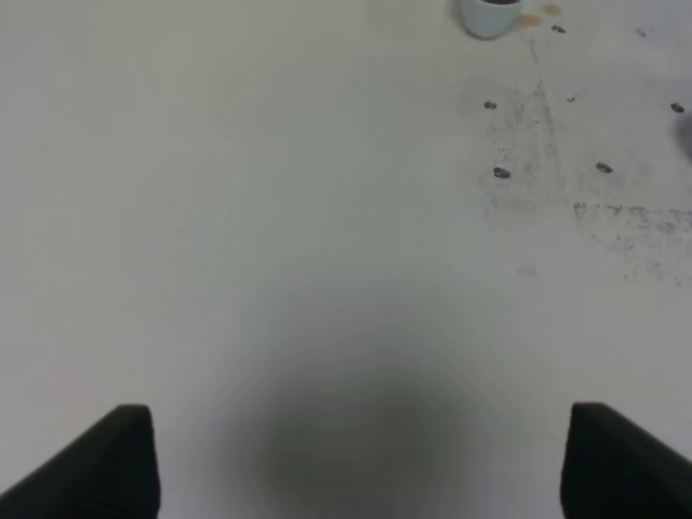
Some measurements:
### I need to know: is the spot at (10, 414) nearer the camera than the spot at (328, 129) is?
Yes

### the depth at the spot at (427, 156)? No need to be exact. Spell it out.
Forty-three centimetres

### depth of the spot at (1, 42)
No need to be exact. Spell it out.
Forty-six centimetres

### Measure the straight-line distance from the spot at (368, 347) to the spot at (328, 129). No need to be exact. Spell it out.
Sixteen centimetres

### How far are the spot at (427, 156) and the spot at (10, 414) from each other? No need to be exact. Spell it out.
Twenty-eight centimetres

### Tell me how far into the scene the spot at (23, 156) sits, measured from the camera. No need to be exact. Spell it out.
Forty-one centimetres

